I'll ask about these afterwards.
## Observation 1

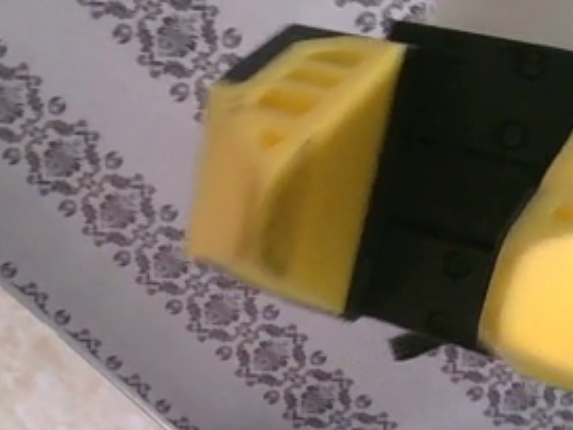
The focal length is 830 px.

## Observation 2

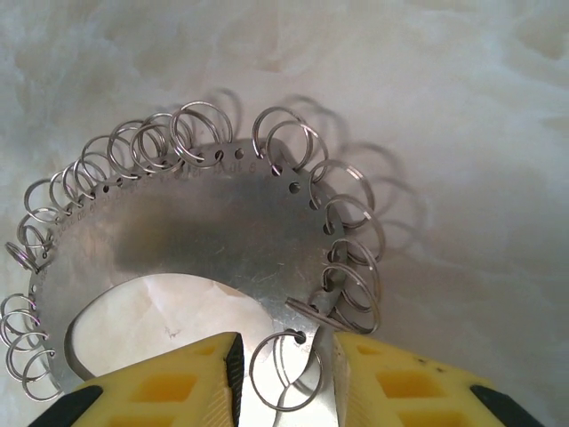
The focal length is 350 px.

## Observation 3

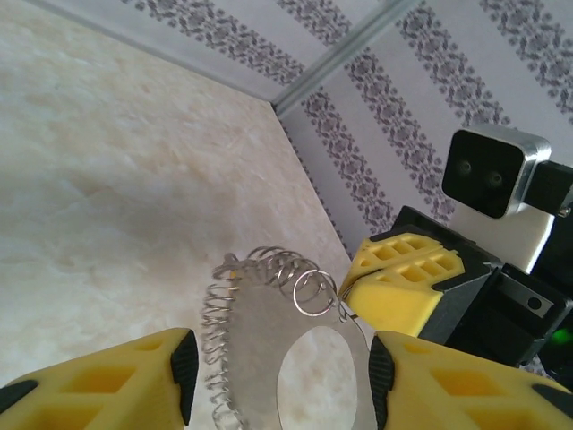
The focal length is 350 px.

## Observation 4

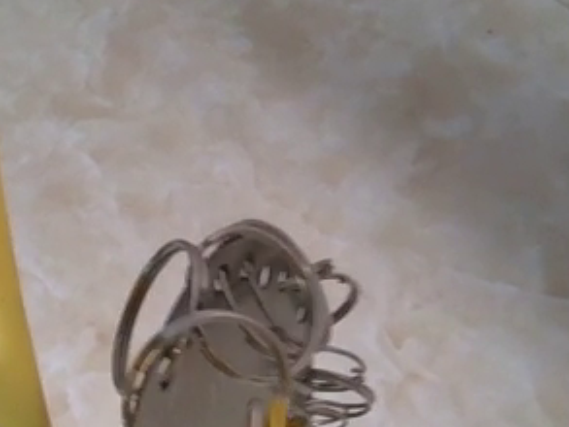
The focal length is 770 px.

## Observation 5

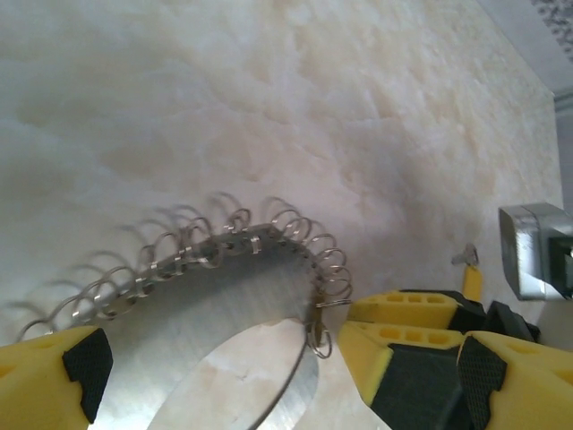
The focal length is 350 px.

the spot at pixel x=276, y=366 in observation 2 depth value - 11.7 centimeters
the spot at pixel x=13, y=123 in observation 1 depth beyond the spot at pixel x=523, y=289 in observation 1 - 54.0 centimeters
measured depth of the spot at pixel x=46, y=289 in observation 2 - 18.0 centimeters
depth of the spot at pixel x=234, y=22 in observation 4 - 46.9 centimeters
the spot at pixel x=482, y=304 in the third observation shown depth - 19.0 centimeters
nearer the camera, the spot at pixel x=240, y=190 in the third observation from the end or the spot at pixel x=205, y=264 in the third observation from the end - The spot at pixel x=205, y=264 in the third observation from the end
